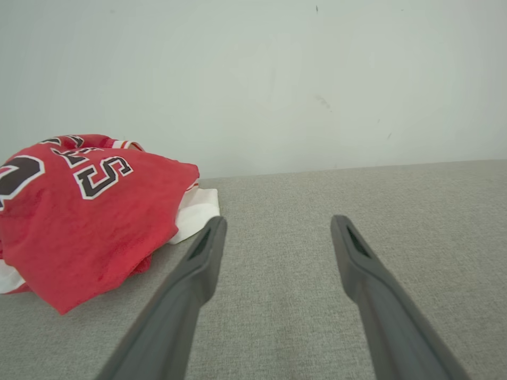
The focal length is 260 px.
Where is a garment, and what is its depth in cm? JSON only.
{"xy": [91, 224], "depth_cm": 19.3}
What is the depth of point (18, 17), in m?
0.443
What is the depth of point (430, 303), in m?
0.204
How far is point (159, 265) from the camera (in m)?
0.258
